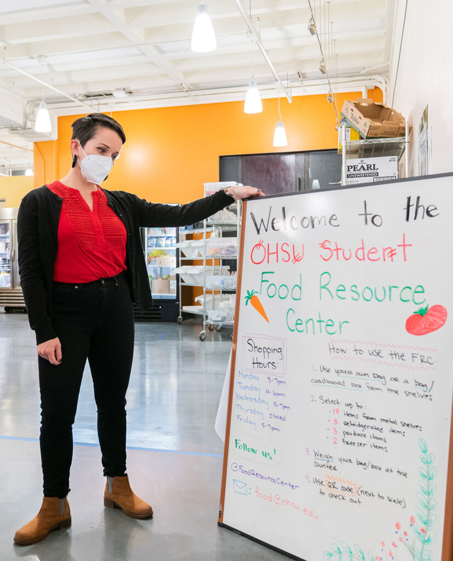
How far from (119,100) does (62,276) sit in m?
8.07

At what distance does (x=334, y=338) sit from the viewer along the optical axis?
162 cm

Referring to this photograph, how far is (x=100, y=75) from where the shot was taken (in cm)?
826

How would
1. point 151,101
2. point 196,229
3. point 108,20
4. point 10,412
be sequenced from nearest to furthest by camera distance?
point 10,412, point 108,20, point 196,229, point 151,101

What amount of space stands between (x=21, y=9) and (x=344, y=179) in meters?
4.42

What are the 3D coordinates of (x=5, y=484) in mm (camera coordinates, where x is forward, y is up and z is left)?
(2359, -972, 1053)

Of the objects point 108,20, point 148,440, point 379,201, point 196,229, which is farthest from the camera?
point 196,229

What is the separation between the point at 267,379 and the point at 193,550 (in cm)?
69

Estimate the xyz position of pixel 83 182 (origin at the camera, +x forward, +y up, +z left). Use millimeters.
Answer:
(1987, 392, 575)

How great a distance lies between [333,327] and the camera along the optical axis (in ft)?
5.33

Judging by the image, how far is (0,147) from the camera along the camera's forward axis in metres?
12.4

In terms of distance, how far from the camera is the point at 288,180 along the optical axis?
8.74 meters

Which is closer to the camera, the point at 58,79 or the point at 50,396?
the point at 50,396

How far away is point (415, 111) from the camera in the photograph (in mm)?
3490

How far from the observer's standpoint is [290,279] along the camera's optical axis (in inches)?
68.7

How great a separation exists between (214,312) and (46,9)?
4303mm

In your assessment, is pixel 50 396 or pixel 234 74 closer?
pixel 50 396

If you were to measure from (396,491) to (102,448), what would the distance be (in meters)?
1.22

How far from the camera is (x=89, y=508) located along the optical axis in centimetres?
213

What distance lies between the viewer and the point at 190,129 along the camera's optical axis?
9.13 m

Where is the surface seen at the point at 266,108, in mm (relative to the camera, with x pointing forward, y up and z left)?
(8789, 3047, -705)

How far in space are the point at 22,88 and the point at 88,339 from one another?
27.9 feet

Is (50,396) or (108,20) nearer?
(50,396)
